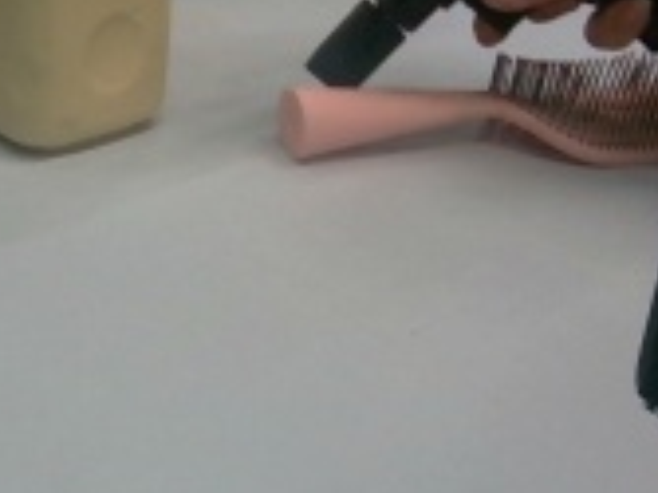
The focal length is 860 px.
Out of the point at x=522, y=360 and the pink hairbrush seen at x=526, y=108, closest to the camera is the point at x=522, y=360.
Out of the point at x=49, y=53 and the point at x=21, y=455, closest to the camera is the point at x=21, y=455.
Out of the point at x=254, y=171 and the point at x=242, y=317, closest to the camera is the point at x=242, y=317.
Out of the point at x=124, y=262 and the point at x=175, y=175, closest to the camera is the point at x=124, y=262.
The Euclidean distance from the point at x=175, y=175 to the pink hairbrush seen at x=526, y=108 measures 17.0 centimetres.
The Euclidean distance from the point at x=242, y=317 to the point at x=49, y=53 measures 13.4 centimetres.
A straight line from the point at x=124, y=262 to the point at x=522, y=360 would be 12.9 centimetres long.
